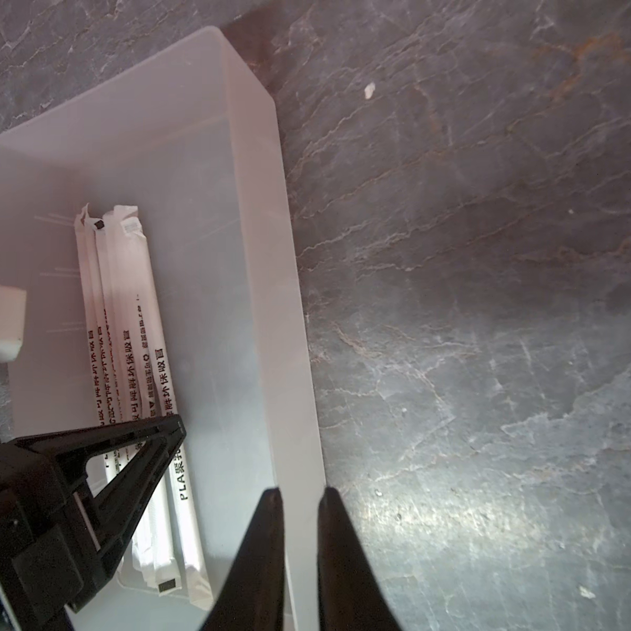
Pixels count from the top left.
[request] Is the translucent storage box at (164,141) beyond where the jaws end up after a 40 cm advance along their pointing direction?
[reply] No.
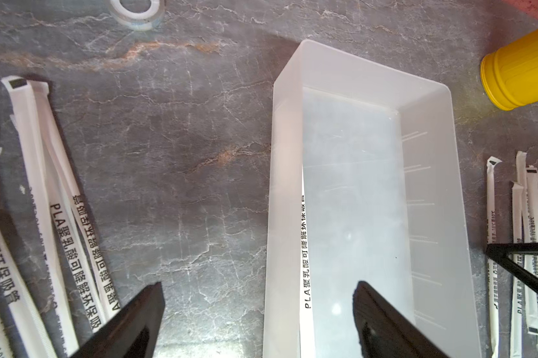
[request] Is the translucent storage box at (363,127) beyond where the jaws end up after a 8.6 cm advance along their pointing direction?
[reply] Yes.
